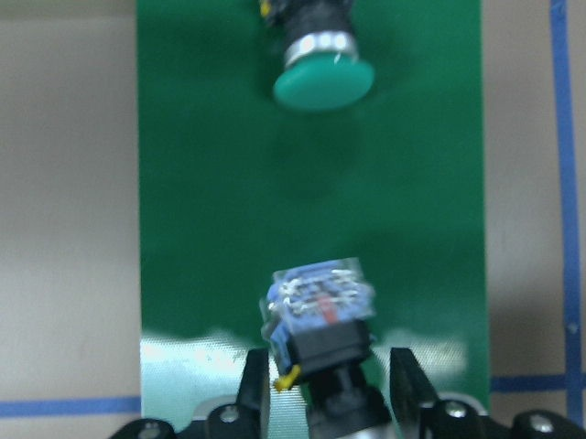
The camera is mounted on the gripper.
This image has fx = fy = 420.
[request] What distance is there between the spot at pixel column 109, row 112 and the blue packet seen at column 320, row 306?
[a] 18.8 cm [b] 9.4 cm [c] 4.7 cm
[reply] [a] 18.8 cm
[request] is the camera less than 30 cm away from the blue packet seen at column 320, row 306
[a] Yes [b] No
[reply] [a] Yes
[request] Tell me: the spot at pixel column 260, row 302 or the spot at pixel column 109, row 112, which is nearer the camera?
[a] the spot at pixel column 260, row 302 [b] the spot at pixel column 109, row 112
[reply] [a] the spot at pixel column 260, row 302
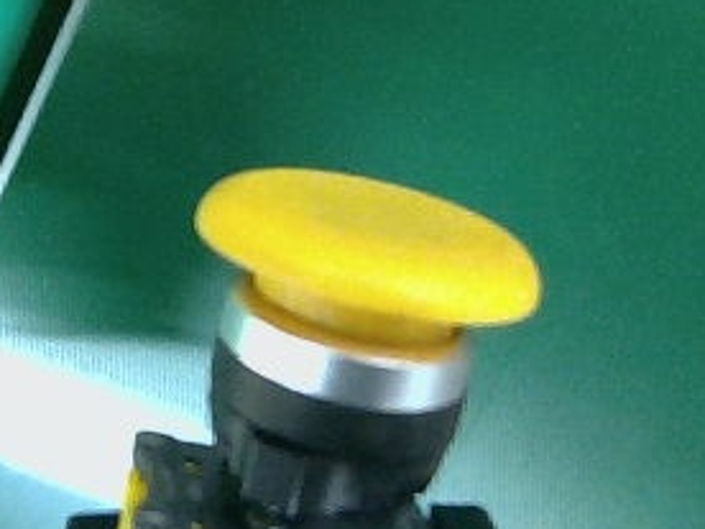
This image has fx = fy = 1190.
[request] What distance is there between the yellow-capped button seen at column 366, row 279 and the spot at pixel column 200, row 313?
[a] 7.6 cm [b] 3.9 cm [c] 2.0 cm
[reply] [a] 7.6 cm
[request] is the camera less than 34 cm away from the spot at pixel column 662, row 42
[a] Yes [b] No
[reply] [a] Yes
[request] Tell me: the yellow-capped button seen at column 366, row 279 or the spot at pixel column 118, row 313, which is nearer the camera?
[a] the spot at pixel column 118, row 313 [b] the yellow-capped button seen at column 366, row 279
[reply] [b] the yellow-capped button seen at column 366, row 279
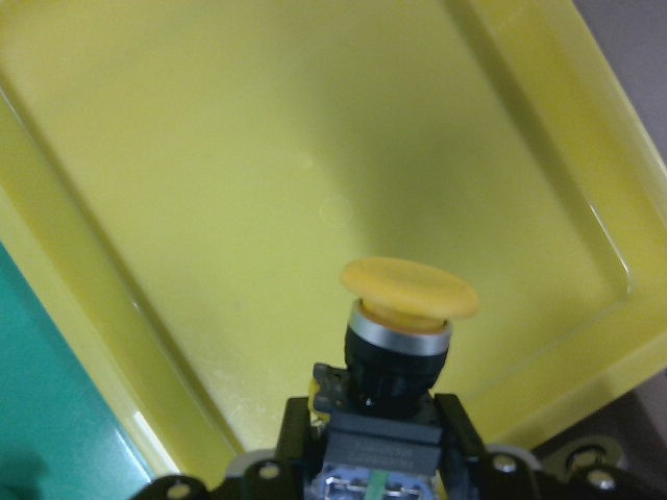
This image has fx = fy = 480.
[request] What distance is there between the yellow-capped button seen at column 408, row 299 and the spot at pixel column 136, row 343?
[a] 8.0 cm [b] 15.3 cm
[reply] [b] 15.3 cm
[request] is the camera less than 17 cm away from the spot at pixel column 582, row 355
[a] No [b] Yes
[reply] [a] No
[request] Tell me: the spot at pixel column 54, row 389 or the yellow-capped button seen at column 408, row 299, which is nearer the camera?
[a] the spot at pixel column 54, row 389 [b] the yellow-capped button seen at column 408, row 299
[reply] [b] the yellow-capped button seen at column 408, row 299
